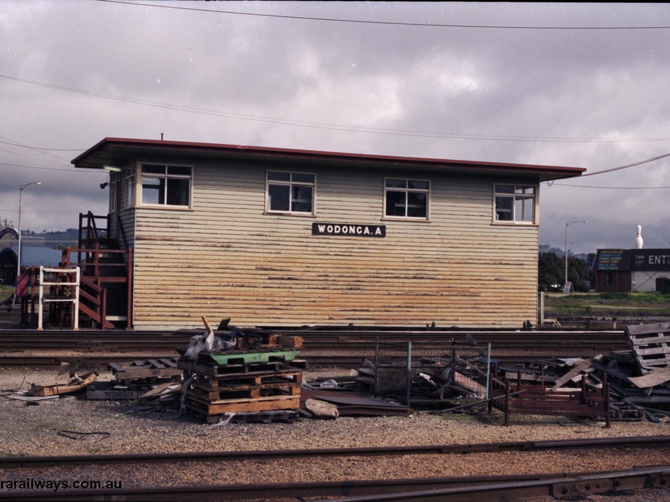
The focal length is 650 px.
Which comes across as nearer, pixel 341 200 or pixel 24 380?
pixel 24 380

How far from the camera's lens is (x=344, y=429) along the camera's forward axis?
915cm

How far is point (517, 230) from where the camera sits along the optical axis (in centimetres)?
2438

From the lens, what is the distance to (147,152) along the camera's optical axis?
68.5ft

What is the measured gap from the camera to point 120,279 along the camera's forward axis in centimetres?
2027

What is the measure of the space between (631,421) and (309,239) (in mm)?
13602

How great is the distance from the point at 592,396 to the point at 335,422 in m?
4.02

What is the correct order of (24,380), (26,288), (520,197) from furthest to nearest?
(520,197), (26,288), (24,380)

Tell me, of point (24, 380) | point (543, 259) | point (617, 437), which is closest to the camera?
point (617, 437)

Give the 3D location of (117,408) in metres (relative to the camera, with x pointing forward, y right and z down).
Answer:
(10.14, -3.39, 2.46)

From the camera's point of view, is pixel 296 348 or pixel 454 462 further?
pixel 296 348

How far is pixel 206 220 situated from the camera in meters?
21.4

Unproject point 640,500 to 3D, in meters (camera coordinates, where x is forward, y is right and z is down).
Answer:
(6.57, 3.06, 2.50)

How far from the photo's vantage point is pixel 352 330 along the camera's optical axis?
21664 mm

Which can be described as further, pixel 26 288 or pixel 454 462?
pixel 26 288

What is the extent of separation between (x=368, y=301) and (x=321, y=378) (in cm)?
941

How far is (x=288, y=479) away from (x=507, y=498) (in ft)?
7.23

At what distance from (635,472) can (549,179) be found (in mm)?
19053

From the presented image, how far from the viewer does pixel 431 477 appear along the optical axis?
22.3 ft

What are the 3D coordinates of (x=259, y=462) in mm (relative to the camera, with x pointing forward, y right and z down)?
(7327, -849, 2380)

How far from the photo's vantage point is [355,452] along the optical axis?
765 centimetres

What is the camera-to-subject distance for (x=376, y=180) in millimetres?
22940

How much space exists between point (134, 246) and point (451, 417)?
13542 mm
